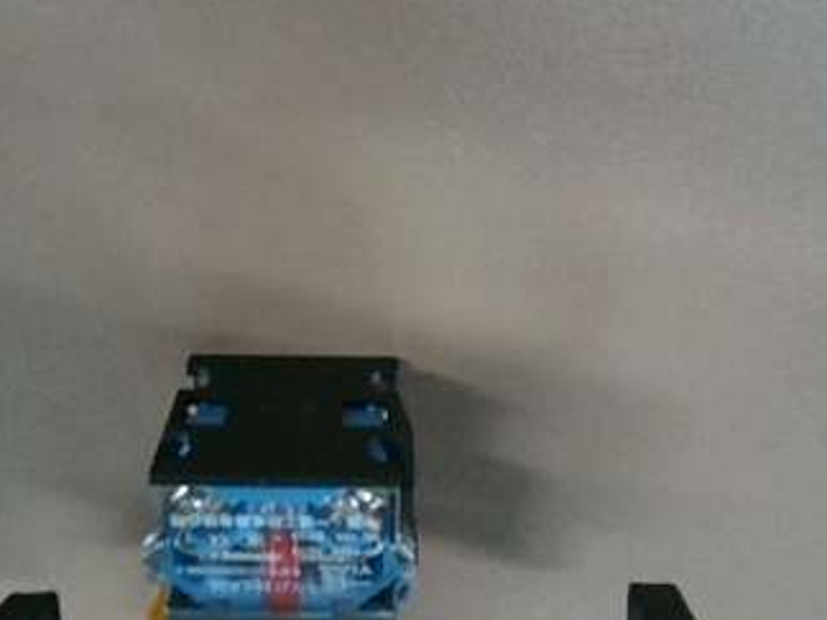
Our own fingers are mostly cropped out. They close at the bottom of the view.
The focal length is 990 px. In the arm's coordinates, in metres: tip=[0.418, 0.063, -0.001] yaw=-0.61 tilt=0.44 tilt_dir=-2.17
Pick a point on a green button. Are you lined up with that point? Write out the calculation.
Green button: pixel (279, 595)
Spot straight below the gripper: (349, 612)
Offset right in the image ≈ -0.007 m
Offset up in the image ≈ 0.026 m
Image right, in the arm's axes = (cos(yaw), sin(yaw)) = (cos(-0.61), sin(-0.61)) = (0.820, -0.573)
Image up, in the arm's axes = (-sin(yaw), cos(yaw)) = (0.573, 0.820)
Move = offset right * image right + offset up * image up = -0.007 * (0.820, -0.573) + 0.026 * (0.573, 0.820) = (0.009, 0.025) m
Goal = tip + move = (0.418, 0.063) + (0.009, 0.025) = (0.427, 0.088) m
Distance to move = sqrt(0.009^2 + 0.025^2) = 0.027 m
Lined up (within 0.02 m)? 0.027 >= 0.02, so no
